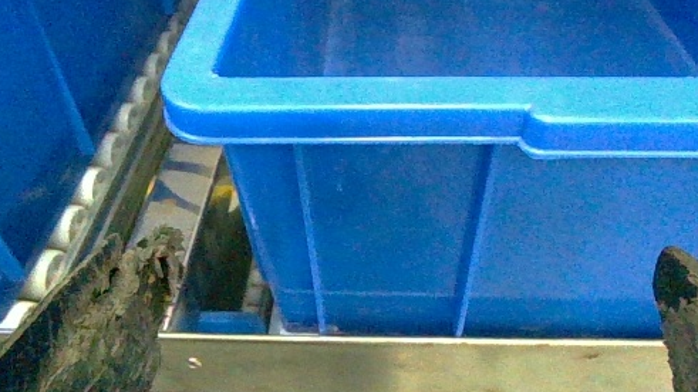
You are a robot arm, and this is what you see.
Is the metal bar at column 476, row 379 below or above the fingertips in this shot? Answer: In the shot, the metal bar at column 476, row 379 is below the fingertips.
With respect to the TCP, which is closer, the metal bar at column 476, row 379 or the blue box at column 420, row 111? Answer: Pretty sure it's the blue box.
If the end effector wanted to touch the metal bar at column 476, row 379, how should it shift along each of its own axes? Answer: The gripper should go 4.7 cm right, 17.7 cm down and 10.5 cm forward.
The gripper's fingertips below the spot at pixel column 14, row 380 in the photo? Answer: No.
